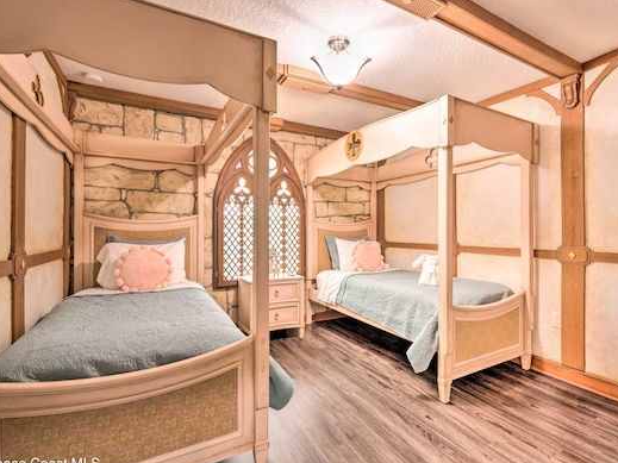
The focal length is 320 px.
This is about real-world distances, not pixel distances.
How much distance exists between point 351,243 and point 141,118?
2689 millimetres

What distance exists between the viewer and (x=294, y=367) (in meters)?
2.76

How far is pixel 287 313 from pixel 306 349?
0.46m

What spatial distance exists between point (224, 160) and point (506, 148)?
2.77 metres

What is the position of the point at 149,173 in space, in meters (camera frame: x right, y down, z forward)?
(-1.58, -0.58, 3.25)

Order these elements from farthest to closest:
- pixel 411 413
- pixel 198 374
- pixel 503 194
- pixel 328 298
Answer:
1. pixel 328 298
2. pixel 503 194
3. pixel 411 413
4. pixel 198 374

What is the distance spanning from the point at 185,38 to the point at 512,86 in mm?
2953

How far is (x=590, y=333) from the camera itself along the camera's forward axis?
94.3 inches

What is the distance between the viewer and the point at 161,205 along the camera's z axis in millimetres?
3297

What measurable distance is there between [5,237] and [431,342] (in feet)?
8.54

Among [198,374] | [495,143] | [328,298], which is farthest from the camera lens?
[328,298]

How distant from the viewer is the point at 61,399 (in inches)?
45.6

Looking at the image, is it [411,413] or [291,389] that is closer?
[291,389]

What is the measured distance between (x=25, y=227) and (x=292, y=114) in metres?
2.72

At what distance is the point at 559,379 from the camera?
2519 mm

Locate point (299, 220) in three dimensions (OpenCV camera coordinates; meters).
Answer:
(-0.11, -0.14, 4.08)

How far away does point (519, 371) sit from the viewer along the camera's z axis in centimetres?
266

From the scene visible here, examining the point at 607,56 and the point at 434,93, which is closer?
the point at 607,56

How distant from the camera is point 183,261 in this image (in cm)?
313

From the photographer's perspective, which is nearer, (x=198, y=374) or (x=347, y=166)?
(x=198, y=374)

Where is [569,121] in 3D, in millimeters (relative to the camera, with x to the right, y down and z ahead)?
(2123, -890, 2539)

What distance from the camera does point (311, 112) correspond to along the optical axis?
3.67 m

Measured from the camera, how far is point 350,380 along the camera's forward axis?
2.51m
